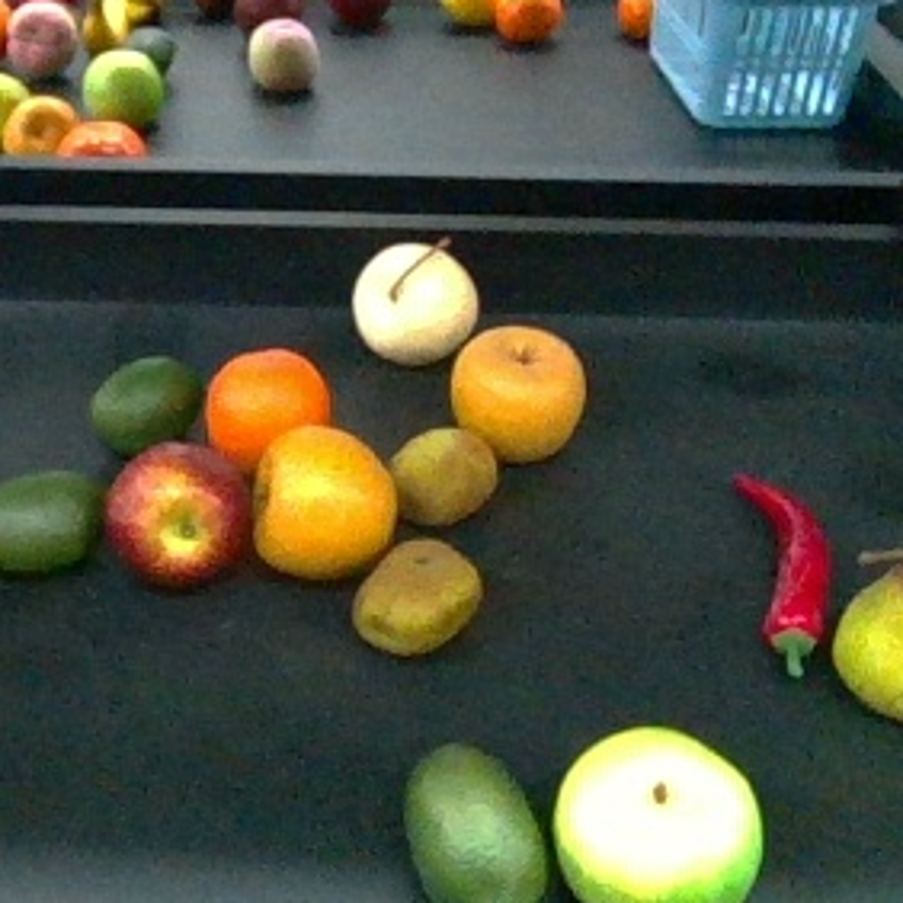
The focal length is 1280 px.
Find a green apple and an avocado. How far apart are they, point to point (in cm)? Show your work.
Green apple: at (658, 837), depth ~ 50.7 cm
Avocado: at (475, 837), depth ~ 52.4 cm
Difference in the image plane ~ 7.1 cm
Depth difference = 52.4 - 50.7 = 1.7 cm
Total distance = sqrt(difference in the image plane**2 + depth difference**2) = sqrt(7.1**2 + 1.7**2) = 7.3 cm
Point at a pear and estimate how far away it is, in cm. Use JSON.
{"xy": [901, 635], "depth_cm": 61.2}
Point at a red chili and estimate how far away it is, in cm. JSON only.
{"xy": [786, 568], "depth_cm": 69.8}
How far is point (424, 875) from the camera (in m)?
0.536
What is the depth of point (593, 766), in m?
0.537
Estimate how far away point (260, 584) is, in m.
0.724
